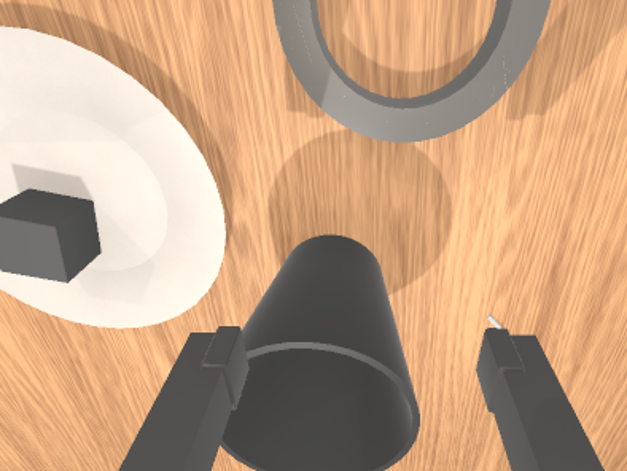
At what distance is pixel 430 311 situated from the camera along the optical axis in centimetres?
25.6

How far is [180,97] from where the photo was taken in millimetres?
218

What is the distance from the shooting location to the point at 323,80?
18.1 cm

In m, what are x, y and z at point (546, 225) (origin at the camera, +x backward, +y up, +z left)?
(-0.220, 0.005, -0.131)

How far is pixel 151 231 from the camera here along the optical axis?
25.0 centimetres

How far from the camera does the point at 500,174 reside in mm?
212

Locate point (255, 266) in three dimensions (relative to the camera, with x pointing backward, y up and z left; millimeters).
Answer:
(-257, -21, 33)

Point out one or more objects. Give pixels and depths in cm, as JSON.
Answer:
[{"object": "cube", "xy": [43, 234], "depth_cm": 21.9}, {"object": "cup", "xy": [323, 392], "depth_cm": 21.7}, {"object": "plate", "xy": [66, 142], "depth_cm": 23.2}]

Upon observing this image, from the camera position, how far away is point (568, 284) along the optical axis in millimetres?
234

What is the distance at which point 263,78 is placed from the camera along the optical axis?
20.8 centimetres

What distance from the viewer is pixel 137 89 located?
0.665 ft
